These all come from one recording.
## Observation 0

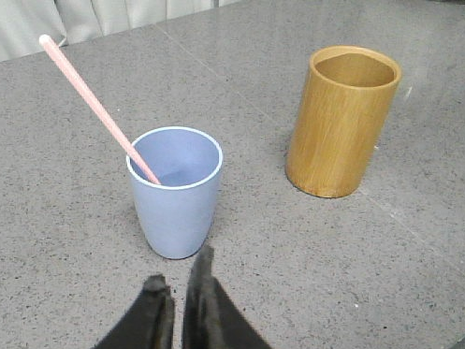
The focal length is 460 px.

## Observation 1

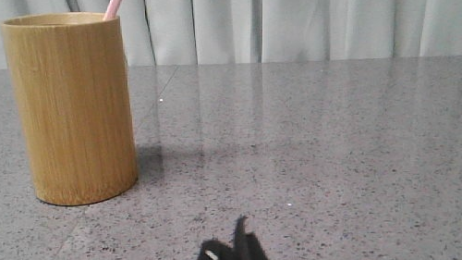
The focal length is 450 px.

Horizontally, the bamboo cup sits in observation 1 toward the left.
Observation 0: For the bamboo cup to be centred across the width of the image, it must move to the left.
